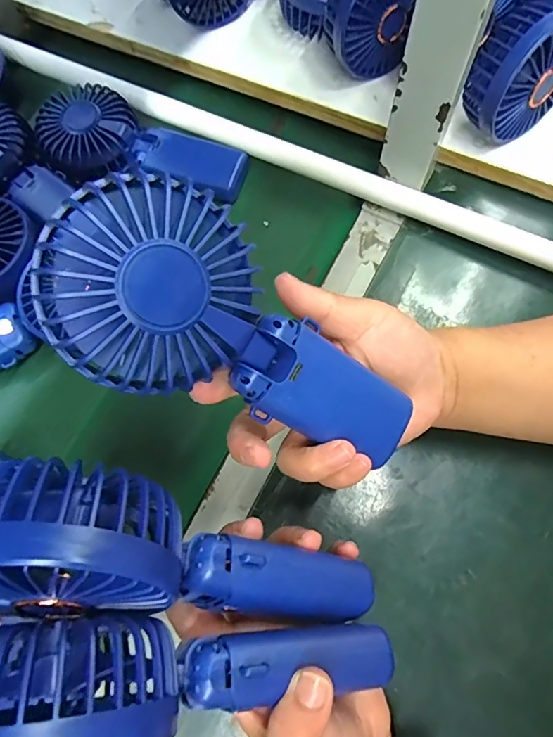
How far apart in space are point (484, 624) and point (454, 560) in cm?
3.9

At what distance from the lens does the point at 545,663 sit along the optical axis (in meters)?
0.295

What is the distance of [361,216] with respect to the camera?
40.9 cm

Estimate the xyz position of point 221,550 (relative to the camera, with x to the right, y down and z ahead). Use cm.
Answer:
(-2.4, 7.7, 20.7)

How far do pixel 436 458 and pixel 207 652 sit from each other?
0.203m

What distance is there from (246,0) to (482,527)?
0.501 metres

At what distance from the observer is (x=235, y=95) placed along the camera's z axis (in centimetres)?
45.2

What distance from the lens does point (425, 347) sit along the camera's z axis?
262 mm

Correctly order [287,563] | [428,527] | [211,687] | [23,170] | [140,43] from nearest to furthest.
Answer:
[211,687] → [287,563] → [428,527] → [23,170] → [140,43]

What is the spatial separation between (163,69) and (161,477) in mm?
387

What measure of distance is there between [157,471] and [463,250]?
0.291 meters

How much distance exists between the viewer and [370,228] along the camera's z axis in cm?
40.4

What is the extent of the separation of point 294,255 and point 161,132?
154 millimetres

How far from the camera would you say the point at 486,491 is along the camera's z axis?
327 millimetres

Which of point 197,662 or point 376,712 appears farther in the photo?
point 376,712

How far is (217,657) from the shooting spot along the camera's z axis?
194 mm

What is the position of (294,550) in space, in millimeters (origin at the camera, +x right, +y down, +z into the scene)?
(8, 86, 228)

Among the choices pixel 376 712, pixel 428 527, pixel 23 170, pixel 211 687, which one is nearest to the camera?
pixel 211 687

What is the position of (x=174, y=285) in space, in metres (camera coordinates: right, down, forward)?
(-0.038, -0.031, 0.180)

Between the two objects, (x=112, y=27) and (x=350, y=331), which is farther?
(x=112, y=27)

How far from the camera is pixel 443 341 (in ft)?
0.916

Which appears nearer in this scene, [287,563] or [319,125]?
[287,563]

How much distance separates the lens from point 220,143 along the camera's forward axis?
1.369 feet
